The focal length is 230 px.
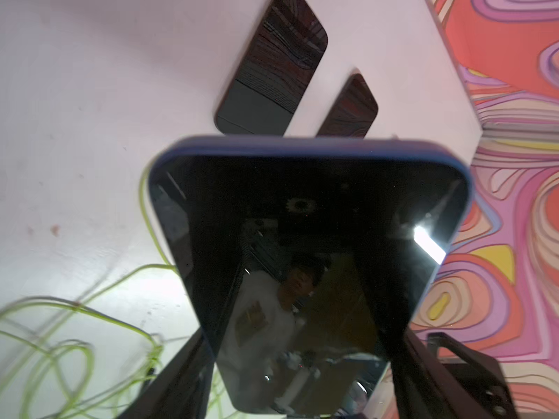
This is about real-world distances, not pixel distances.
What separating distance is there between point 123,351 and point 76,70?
225 millimetres

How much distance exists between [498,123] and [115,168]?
894 millimetres

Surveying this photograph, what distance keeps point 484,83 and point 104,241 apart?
0.757 m

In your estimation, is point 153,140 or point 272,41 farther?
point 272,41

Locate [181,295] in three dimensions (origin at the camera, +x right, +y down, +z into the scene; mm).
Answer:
(-101, 84, 255)

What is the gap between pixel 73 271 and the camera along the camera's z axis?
0.198 metres

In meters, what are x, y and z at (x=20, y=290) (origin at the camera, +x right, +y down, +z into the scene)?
(-0.185, 0.054, 0.184)

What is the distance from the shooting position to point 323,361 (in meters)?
0.098

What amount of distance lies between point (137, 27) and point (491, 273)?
2.816ft

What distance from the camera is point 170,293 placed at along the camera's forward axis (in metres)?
0.247

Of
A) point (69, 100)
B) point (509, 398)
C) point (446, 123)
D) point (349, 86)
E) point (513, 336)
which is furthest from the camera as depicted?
point (513, 336)

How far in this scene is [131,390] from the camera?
253 millimetres

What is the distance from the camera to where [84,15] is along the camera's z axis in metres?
0.161

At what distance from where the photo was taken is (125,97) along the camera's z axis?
184 mm

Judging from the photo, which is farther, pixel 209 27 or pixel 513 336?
pixel 513 336

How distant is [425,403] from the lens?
6.8 cm

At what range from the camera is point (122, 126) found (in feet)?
0.618
